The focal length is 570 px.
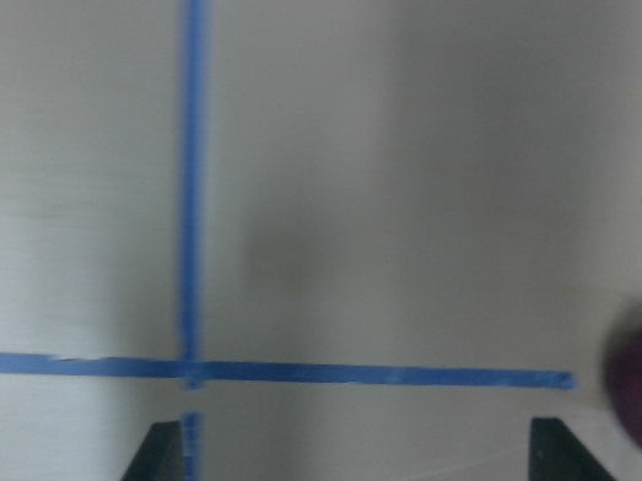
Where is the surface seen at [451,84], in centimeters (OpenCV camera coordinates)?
(6.4, -7.7, 28.1)

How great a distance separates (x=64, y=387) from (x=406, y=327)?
0.570 ft

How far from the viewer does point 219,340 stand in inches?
11.22

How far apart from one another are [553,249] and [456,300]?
59 mm

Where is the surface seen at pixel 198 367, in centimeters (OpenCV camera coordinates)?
(-6.2, 6.4, 28.6)

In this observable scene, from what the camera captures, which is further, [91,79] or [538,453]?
[91,79]

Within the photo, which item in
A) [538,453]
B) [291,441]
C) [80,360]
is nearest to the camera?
[538,453]

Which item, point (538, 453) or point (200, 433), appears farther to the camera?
point (200, 433)

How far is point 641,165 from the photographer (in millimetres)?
304

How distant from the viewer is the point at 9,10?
244mm

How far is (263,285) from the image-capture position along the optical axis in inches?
11.17

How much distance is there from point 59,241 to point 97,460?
113 millimetres

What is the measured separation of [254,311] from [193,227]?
5.2 cm

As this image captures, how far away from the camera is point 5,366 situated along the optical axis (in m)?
0.271

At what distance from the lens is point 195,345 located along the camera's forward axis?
0.930ft

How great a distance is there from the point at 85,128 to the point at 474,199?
0.631 ft

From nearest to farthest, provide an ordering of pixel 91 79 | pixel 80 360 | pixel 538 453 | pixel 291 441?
pixel 538 453, pixel 91 79, pixel 80 360, pixel 291 441

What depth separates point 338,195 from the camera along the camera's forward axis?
11.09 inches

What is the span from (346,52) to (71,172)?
0.141 meters

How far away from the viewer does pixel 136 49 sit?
25.5 centimetres

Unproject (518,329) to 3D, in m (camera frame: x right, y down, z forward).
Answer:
(0.106, 0.048, 0.310)

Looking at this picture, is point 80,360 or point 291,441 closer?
point 80,360

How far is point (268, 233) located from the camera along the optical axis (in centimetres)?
28.0
